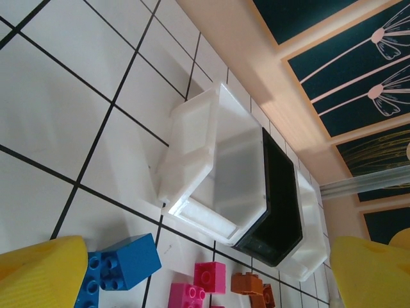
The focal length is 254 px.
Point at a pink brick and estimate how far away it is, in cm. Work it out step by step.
Position in the image: (210, 277)
Edge pixels: (193, 277), (225, 277)
Span in the image = 225 - 193 = 32 px
Actual span ≈ 3.7 cm
Distance from the camera = focal length * actual span / span in the image = 254 * 3.7 / 32 = 29.4 cm
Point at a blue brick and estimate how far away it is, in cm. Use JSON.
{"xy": [118, 266], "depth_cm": 19.3}
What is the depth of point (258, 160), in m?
0.355
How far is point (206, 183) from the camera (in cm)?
36.3
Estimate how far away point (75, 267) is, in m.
0.087
